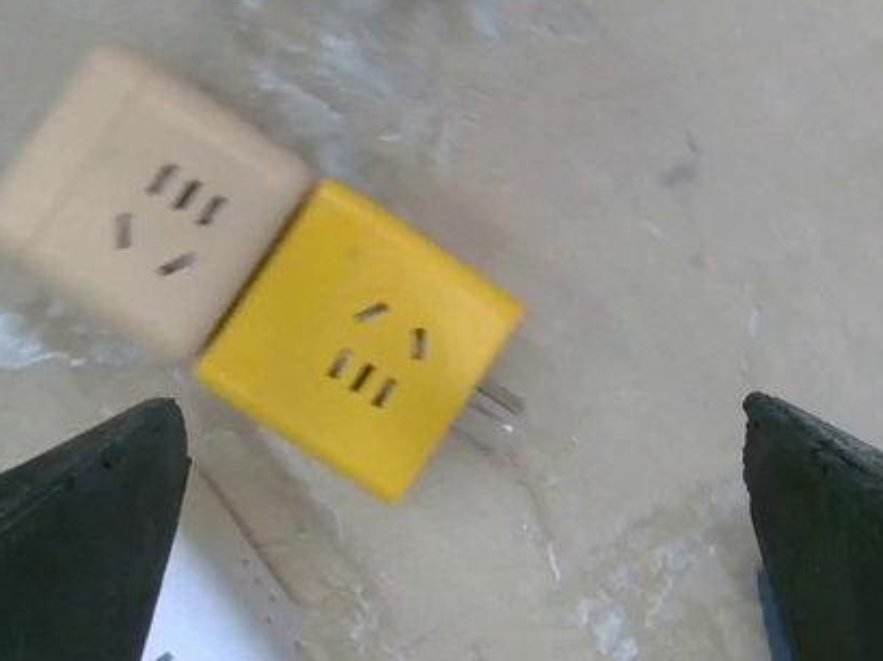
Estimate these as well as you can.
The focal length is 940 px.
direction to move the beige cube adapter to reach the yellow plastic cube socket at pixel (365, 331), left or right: right
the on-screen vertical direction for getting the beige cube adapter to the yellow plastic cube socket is down
